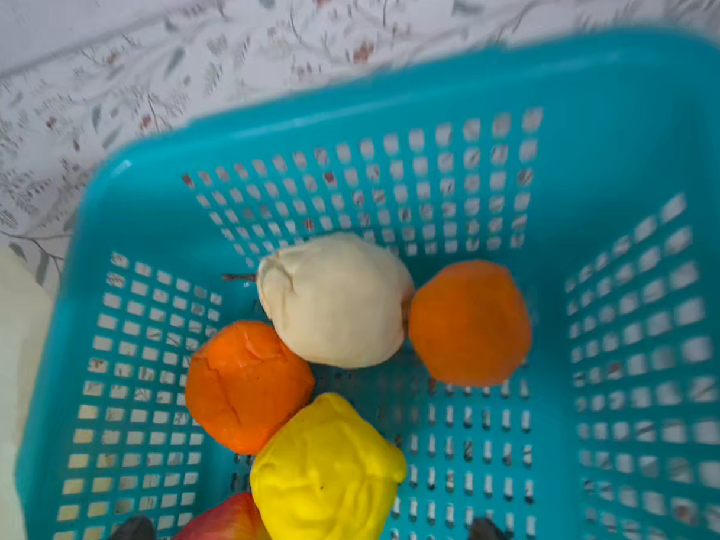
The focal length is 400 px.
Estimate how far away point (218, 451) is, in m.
0.25
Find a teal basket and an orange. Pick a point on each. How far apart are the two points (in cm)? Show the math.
Teal basket: at (576, 160), depth ≈ 15.6 cm
Orange: at (470, 326), depth ≈ 17.1 cm
Difference across the image ≈ 7.1 cm
Depth difference = 17.1 − 15.6 = 1.5 cm
Straight-line distance = √(difference across the image² + depth difference²) = √(7.1² + 1.5²) = 7.3 cm
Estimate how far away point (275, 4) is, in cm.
34.9
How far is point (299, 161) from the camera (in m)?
0.18
